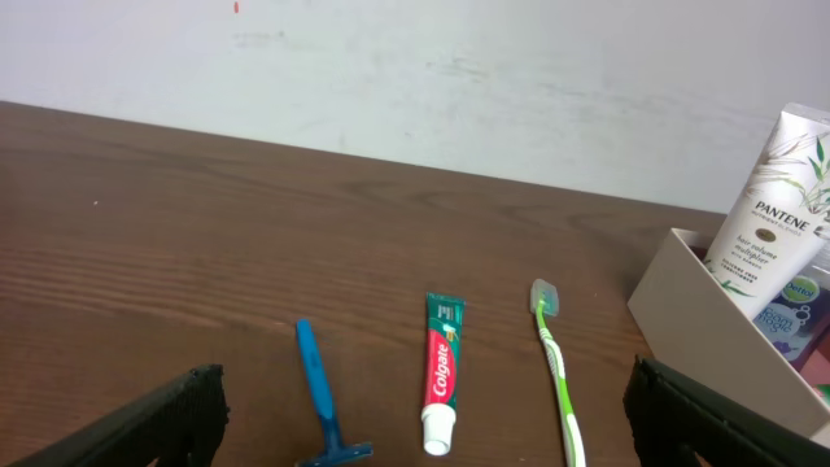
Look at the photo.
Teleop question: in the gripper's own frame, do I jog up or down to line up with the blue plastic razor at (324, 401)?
Down.
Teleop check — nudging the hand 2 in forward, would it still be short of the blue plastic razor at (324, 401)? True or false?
True.
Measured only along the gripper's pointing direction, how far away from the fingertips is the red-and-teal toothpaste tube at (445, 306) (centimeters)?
22.2 cm.
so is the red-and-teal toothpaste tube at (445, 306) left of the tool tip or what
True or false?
False.
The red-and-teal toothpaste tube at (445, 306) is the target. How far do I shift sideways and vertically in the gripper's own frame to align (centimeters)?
2.3 cm to the right; 13.9 cm down.
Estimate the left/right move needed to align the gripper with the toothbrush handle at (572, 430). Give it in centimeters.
10.1 cm to the right.
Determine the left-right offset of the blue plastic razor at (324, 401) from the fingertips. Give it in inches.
2.2 in to the left.
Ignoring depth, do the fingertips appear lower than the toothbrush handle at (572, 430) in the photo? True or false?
False.
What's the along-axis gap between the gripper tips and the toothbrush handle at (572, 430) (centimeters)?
11.9 cm.
